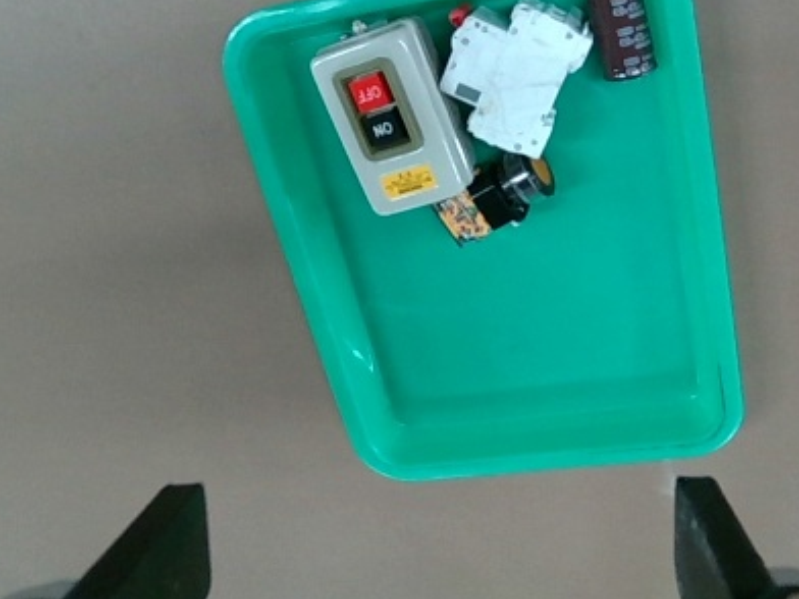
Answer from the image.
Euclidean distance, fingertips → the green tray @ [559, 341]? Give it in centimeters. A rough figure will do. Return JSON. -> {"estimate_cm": 37}
